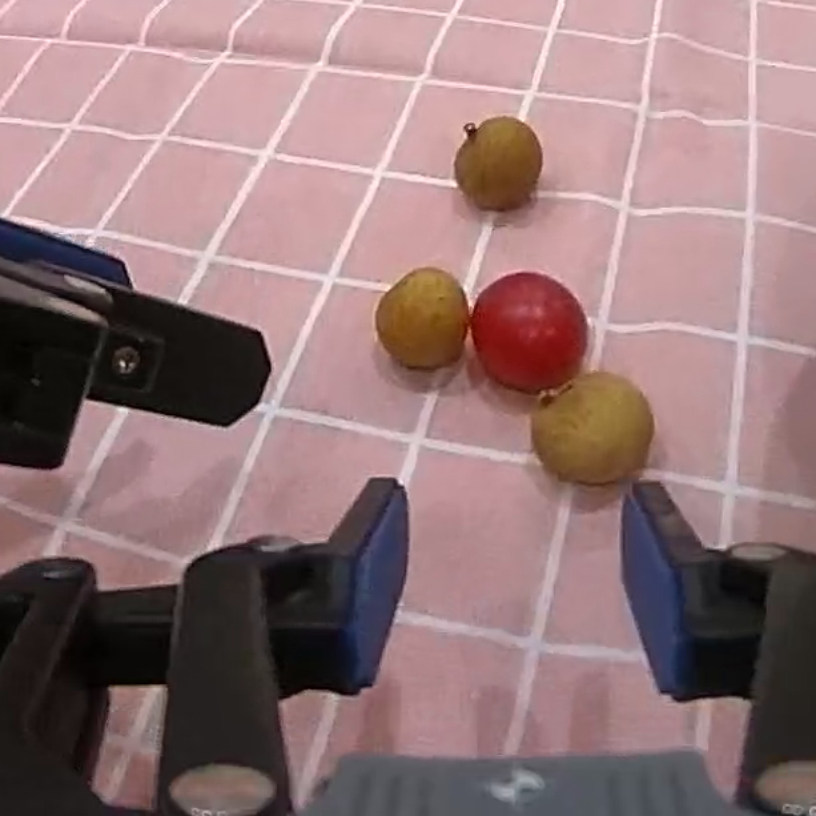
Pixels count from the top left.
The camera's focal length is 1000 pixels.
Is the lone longan narrow enough to fit between gripper fingers that open to 4 centimeters? -> yep
Answer up or down. In the frame, which way is the lone longan from the tomato located at (x=529, y=330)? -> up
